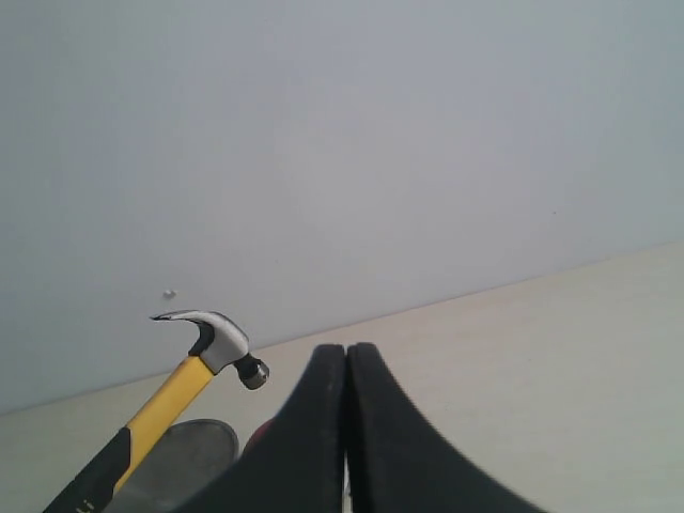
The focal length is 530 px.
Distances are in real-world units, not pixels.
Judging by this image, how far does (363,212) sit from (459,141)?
0.148 meters

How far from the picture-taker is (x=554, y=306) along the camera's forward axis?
617mm

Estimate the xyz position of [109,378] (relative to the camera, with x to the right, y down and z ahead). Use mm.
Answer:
(-364, 227, 839)

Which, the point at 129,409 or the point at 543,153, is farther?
the point at 129,409

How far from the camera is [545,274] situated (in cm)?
69.2

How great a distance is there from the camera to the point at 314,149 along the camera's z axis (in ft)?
2.169

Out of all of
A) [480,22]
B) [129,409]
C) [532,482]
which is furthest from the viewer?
[129,409]

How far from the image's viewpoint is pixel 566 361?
1.715 ft

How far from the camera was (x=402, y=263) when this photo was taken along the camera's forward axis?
709 millimetres

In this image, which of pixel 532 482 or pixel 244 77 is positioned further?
pixel 244 77

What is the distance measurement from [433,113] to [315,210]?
192 millimetres

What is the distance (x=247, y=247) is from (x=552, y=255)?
40.4 centimetres

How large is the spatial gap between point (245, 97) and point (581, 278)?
469mm

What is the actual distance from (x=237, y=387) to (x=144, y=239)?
241 millimetres

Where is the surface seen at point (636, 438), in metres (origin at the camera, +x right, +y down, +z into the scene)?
(0.230, 0.158, 0.413)

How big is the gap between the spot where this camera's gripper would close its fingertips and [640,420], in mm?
407

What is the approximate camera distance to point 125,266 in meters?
0.757

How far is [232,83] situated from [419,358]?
397 millimetres

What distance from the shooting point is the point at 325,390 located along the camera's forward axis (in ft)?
0.306

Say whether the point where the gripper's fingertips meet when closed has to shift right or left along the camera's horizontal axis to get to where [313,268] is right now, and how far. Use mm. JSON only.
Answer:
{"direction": "left", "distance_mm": 38}

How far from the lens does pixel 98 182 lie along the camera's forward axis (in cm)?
71.0

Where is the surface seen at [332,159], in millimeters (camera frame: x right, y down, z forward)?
(-9, -95, 664)

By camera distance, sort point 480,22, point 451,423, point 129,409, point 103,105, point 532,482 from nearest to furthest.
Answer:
point 532,482
point 451,423
point 480,22
point 103,105
point 129,409

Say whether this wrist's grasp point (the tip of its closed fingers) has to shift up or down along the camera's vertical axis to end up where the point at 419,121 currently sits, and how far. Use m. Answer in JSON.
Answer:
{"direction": "up", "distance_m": 0.171}

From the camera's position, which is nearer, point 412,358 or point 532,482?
point 532,482

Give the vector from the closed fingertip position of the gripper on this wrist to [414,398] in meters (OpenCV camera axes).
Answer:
(0.076, 0.136, 0.431)

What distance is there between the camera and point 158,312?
782 millimetres
